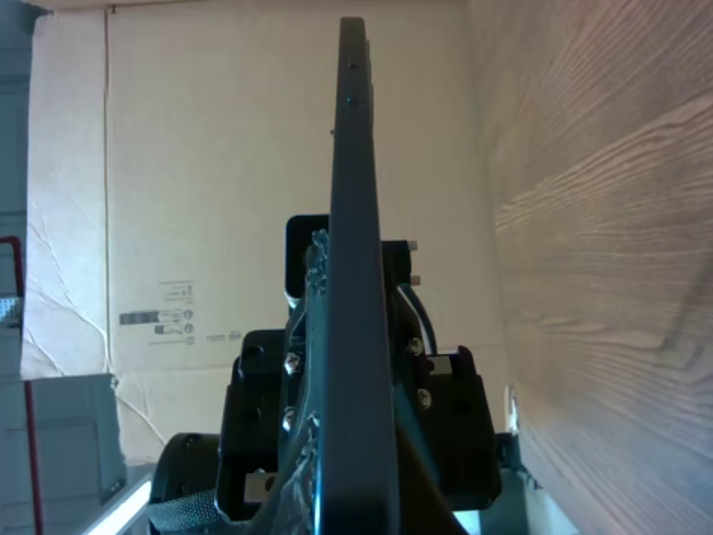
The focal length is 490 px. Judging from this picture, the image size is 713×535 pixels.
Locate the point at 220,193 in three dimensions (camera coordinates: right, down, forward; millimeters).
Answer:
(-232, -127, 844)

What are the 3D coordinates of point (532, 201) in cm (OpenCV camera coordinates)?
(22.8, -8.6, 62.3)

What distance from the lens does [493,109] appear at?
74.9cm

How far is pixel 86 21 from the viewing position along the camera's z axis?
0.859 metres

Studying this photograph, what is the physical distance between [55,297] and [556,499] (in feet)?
2.803

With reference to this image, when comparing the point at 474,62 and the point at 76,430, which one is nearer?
the point at 474,62

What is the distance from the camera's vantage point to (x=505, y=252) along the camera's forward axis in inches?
30.79

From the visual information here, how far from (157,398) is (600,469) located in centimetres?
68.4

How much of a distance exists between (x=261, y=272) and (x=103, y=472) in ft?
9.029

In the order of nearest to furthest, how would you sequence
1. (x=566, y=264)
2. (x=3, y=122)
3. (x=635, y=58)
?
(x=635, y=58), (x=566, y=264), (x=3, y=122)

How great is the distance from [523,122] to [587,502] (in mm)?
465

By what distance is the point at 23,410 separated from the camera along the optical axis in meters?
2.845

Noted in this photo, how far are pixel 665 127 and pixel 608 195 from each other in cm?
9.7

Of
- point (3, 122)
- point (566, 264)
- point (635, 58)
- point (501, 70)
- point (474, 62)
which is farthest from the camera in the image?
point (3, 122)

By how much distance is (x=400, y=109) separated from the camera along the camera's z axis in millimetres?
849

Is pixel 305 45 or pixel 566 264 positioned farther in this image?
pixel 305 45

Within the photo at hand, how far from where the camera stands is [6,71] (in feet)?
8.587

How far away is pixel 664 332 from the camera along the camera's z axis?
1.197 feet

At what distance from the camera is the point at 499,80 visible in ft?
2.315

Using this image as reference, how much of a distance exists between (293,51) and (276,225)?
30.3 cm

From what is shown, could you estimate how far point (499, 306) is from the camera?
834 mm

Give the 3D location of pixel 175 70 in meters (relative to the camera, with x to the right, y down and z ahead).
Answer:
(-0.312, -0.342, 0.851)

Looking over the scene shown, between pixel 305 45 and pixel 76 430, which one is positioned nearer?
pixel 305 45
